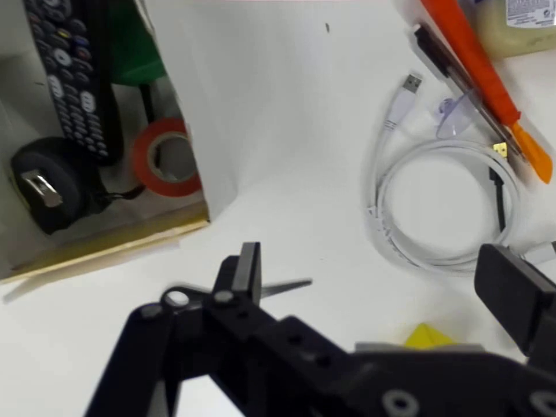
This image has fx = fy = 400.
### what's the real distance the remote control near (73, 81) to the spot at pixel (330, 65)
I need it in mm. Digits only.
194

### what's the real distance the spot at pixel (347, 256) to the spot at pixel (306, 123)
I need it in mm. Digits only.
128

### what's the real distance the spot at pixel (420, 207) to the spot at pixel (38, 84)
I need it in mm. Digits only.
354

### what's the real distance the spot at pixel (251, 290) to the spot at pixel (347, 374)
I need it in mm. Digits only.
49

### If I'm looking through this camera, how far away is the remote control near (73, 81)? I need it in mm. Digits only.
269

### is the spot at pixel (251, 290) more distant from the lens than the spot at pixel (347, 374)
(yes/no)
Yes.

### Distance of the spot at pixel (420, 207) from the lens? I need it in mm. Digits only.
352

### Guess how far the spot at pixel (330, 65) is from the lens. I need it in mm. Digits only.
331

